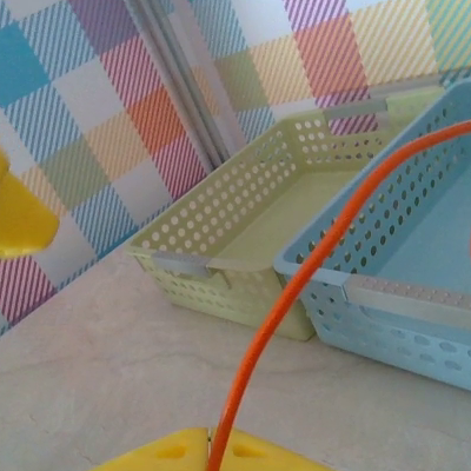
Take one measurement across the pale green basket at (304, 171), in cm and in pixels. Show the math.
True size ≈ 32.2 cm
Edge pixels: (172, 302), (404, 93)
Size in the image = √((404 − 172)² + (302 − 93)²) = 312 px
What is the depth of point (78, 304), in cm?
61.7
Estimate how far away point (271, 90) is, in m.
0.679
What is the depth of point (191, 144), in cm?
84.4
